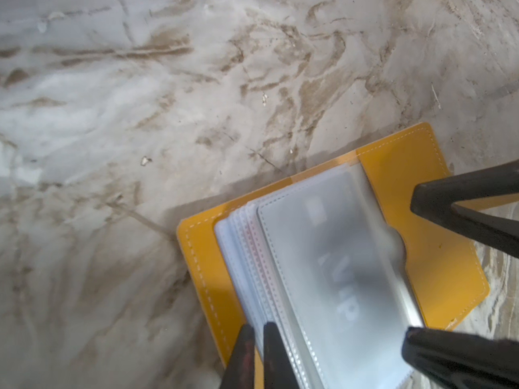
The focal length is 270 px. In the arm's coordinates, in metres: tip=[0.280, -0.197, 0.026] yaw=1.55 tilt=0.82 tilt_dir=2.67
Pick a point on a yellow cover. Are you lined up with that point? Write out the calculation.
Yellow cover: pixel (400, 161)
Spot straight below the gripper: (237, 333)
Error right in the picture ≈ 0.089 m
Error up in the picture ≈ 0.076 m
Picture right, in the arm's axes = (cos(yaw), sin(yaw)) = (cos(1.55), sin(1.55)) = (0.021, 1.000)
Picture up, in the arm's axes = (-sin(yaw), cos(yaw)) = (-1.000, 0.021)
Move = error right · picture right + error up · picture up = 0.089 · (0.021, 1.000) + 0.076 · (-1.000, 0.021) = (-0.074, 0.091) m
New position = tip + move = (0.280, -0.197) + (-0.074, 0.091) = (0.206, -0.106) m
Length of the move = √((-0.074)² + 0.091²) = 0.117 m
Lined up (within 0.02 m)? 0.117 ≥ 0.02, so no
